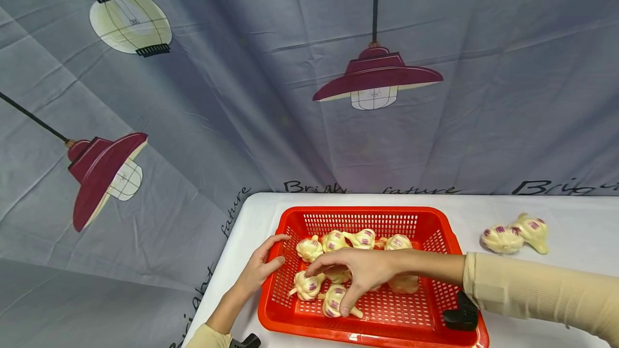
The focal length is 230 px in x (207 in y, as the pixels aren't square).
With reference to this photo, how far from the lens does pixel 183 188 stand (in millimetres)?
495

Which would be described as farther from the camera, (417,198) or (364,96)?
(417,198)

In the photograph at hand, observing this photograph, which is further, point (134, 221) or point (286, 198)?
point (286, 198)

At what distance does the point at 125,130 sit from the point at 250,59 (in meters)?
0.242

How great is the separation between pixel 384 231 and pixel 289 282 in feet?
0.827

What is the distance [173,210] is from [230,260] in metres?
0.229

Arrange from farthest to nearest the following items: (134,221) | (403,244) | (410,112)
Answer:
(403,244) → (410,112) → (134,221)

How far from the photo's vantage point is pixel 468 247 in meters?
0.495

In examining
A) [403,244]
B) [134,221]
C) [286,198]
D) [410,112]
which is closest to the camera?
[134,221]

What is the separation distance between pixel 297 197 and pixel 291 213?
0.507 ft

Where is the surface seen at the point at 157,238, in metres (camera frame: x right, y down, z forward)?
(-0.261, 0.129, 0.412)

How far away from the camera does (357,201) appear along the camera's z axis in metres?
0.600

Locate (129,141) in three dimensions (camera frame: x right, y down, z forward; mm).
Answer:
(-287, -60, 381)

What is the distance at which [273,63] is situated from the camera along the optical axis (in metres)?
0.363

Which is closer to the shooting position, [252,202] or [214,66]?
[214,66]

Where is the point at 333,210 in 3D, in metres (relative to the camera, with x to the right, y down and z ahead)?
(0.079, 0.104, 0.583)

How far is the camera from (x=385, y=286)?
0.483 m

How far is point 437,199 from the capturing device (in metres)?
0.596

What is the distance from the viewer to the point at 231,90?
16.69 inches

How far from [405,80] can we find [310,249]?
41.1 cm

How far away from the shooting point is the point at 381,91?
0.387m

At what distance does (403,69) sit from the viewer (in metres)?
0.356

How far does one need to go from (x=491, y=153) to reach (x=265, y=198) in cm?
58.3
